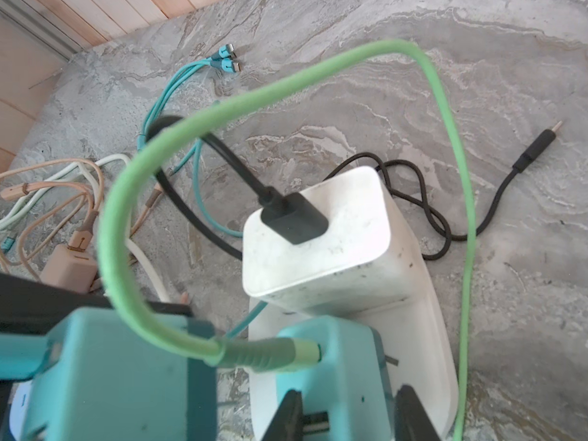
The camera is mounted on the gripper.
On the wrist cam picture, the small teal square charger plug near (351, 380) is away from where the fingers aim, vertically, by 0.01 metres up.
The black USB connector near (296, 222) is located 0.05 metres from the end effector's fingertips.
For the fingers to point right at the tall white block adapter near (326, 265), the wrist-cam view says move up.
Measured along the approach axis, the fingertips are short of the tall white block adapter near (326, 265) by 0.02 metres.
